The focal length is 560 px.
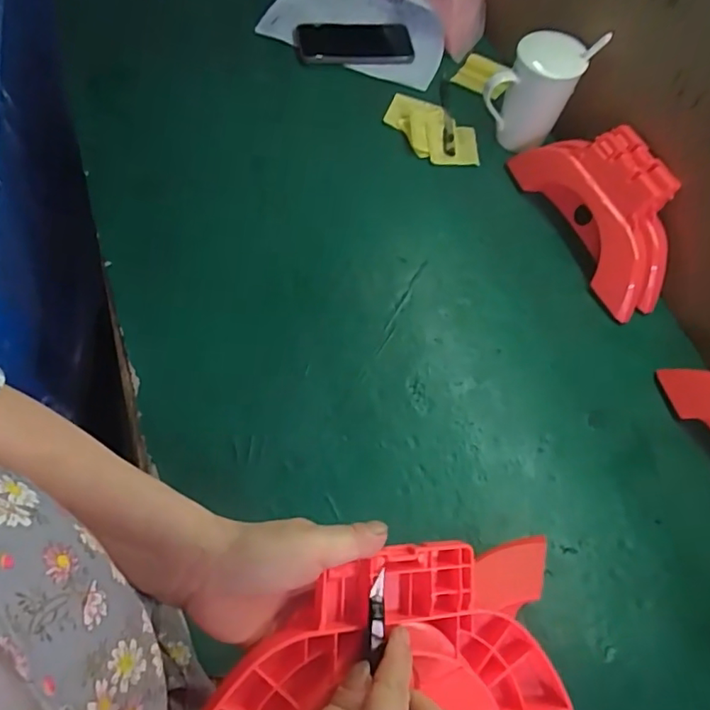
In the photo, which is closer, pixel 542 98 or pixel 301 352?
pixel 301 352

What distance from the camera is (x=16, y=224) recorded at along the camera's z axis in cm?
68.1

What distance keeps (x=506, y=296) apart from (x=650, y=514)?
25.7cm

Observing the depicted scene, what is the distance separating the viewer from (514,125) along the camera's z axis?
2.239 ft

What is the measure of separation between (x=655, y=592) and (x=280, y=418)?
37.0 centimetres

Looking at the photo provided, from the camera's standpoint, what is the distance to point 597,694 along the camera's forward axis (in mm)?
457

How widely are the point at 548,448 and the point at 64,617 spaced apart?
449 mm

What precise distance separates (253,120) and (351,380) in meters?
0.405

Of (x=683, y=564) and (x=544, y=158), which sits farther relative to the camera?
(x=544, y=158)

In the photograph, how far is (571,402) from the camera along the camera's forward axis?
56.9 cm

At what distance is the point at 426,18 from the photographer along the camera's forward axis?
0.757m

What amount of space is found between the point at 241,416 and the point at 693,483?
0.435 metres

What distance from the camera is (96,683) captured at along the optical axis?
20.8 centimetres

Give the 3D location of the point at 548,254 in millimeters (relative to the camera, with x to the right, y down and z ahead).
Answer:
(223, -116, 649)

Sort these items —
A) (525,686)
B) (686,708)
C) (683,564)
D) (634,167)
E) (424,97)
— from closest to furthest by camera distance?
(525,686)
(686,708)
(683,564)
(634,167)
(424,97)

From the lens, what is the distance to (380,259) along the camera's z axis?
623 millimetres

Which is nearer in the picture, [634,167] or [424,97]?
[634,167]

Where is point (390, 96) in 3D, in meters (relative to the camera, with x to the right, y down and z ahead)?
(0.048, -0.343, 0.741)

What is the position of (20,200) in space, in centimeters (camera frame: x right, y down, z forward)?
(-40.4, -18.7, 67.4)

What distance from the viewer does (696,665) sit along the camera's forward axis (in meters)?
0.472

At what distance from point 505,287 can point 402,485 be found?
25.4cm

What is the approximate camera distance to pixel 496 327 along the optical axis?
1.976ft

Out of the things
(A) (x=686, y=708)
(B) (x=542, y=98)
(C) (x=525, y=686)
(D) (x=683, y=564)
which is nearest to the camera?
(C) (x=525, y=686)
